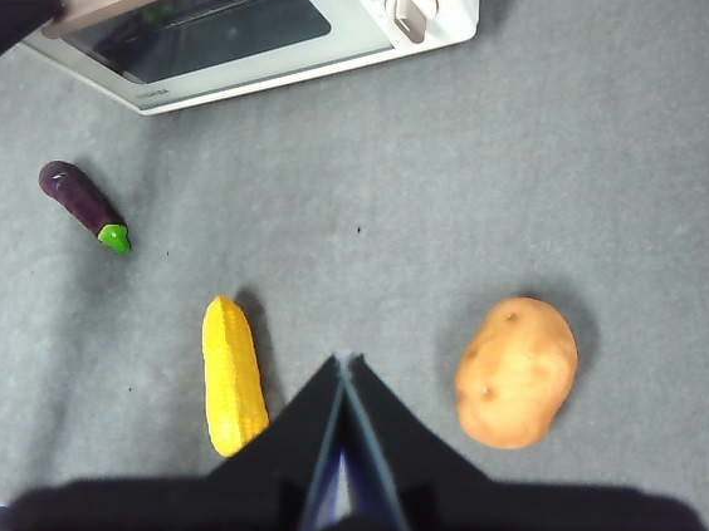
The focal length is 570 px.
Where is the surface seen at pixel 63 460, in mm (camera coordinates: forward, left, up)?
(567, 290, -194)

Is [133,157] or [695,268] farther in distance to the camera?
[133,157]

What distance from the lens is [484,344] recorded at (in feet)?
1.14

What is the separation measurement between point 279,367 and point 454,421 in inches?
6.06

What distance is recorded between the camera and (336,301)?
460 millimetres

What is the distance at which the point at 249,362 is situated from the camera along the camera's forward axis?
463mm

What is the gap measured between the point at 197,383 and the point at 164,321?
7.7cm

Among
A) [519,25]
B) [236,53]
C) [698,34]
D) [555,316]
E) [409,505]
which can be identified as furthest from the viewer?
[236,53]

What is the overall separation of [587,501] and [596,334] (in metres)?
0.33

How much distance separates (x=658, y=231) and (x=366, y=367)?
11.98 inches

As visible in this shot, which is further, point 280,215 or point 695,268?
point 280,215

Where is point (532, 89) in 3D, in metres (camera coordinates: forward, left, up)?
(0.423, -0.132, 0.131)

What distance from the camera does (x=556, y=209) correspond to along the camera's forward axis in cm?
39.4

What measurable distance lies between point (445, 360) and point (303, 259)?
153mm

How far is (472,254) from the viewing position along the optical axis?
41.5 cm

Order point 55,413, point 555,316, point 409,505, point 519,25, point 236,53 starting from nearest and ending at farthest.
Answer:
point 409,505 → point 555,316 → point 519,25 → point 236,53 → point 55,413

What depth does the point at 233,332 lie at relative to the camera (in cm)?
46.5

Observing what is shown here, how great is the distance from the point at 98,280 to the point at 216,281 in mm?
165

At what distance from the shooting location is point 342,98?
50.7 cm

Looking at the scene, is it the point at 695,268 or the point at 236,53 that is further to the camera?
the point at 236,53

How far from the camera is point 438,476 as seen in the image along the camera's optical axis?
0.08 metres

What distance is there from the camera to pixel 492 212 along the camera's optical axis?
0.41 meters

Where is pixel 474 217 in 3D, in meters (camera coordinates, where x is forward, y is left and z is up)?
(0.421, -0.089, 0.036)
